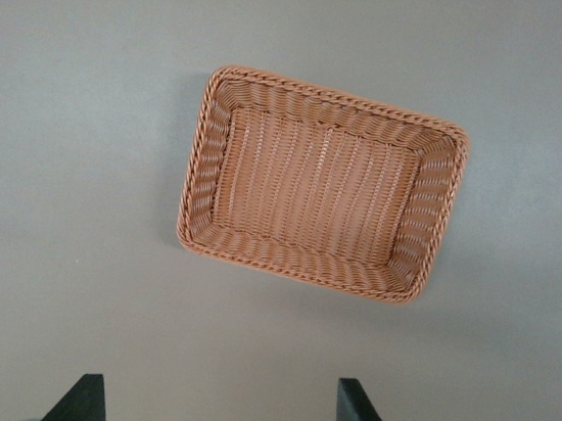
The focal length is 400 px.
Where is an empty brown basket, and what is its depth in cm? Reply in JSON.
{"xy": [201, 174], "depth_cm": 53.0}
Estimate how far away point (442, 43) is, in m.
0.53
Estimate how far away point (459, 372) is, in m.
0.62
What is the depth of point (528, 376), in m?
0.62
